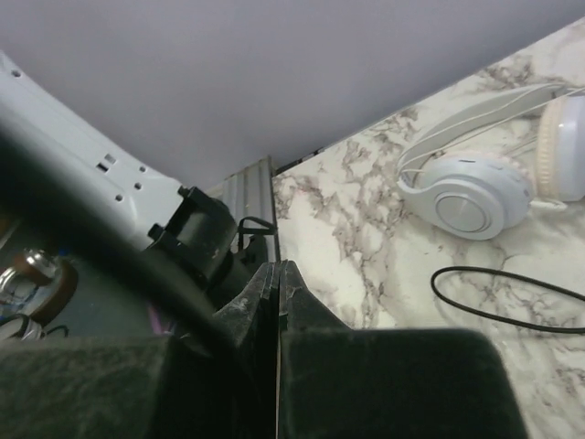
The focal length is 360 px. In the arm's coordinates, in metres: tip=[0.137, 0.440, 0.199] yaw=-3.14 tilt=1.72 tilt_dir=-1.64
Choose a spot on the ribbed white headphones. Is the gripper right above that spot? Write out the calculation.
Ribbed white headphones: pixel (473, 194)
Where the gripper would land: (401, 424)
Gap right in the picture ≈ 0.108 m
Gap up in the picture ≈ 0.128 m
Picture right, in the arm's axes = (cos(yaw), sin(yaw)) = (cos(-3.14), sin(-3.14)) = (-1.000, -0.002)
Picture up, in the arm's axes = (-sin(yaw), cos(yaw)) = (0.002, -1.000)
Move = gap right × picture right + gap up × picture up = 0.108 × (-1.000, -0.002) + 0.128 × (0.002, -1.000) = (-0.108, -0.128) m
Goal = tip + move = (0.137, 0.440) + (-0.108, -0.128) = (0.029, 0.312) m
Length of the move = √((-0.108)² + (-0.128)²) = 0.167 m
Lined up (within 0.02 m)? 0.167 ≥ 0.02, so no
